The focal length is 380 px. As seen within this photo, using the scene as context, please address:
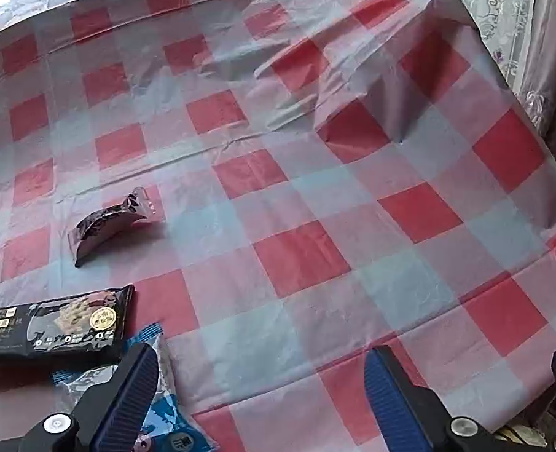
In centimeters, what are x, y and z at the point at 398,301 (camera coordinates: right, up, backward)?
(8.2, -5.0, -24.3)

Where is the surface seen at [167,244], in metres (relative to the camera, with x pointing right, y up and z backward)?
(-0.087, -0.014, -0.291)

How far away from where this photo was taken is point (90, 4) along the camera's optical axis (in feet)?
1.405

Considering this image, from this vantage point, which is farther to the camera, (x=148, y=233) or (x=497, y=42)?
(x=497, y=42)

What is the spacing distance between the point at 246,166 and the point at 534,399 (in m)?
0.306

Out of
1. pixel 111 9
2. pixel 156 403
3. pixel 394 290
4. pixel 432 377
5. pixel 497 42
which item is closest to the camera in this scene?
pixel 156 403

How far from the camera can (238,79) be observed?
427mm

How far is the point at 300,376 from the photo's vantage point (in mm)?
211

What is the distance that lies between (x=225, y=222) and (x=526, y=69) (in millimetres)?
1109

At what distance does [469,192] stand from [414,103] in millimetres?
100

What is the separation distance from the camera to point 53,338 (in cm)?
21.1

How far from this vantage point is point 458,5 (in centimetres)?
29.5

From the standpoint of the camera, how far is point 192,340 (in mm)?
230

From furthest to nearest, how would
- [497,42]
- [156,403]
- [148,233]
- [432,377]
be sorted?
[497,42] > [148,233] > [432,377] > [156,403]

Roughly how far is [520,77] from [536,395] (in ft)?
3.697

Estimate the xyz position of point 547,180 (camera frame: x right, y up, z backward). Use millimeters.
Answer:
(235, 43, -268)

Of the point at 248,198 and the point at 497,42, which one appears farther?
the point at 497,42

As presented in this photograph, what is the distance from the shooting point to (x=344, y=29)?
367 millimetres

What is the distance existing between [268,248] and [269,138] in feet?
0.480

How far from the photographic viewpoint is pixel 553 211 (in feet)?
0.879

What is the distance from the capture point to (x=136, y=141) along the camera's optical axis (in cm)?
38.7

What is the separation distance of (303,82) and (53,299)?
324 millimetres

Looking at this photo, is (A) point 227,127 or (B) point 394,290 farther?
(A) point 227,127
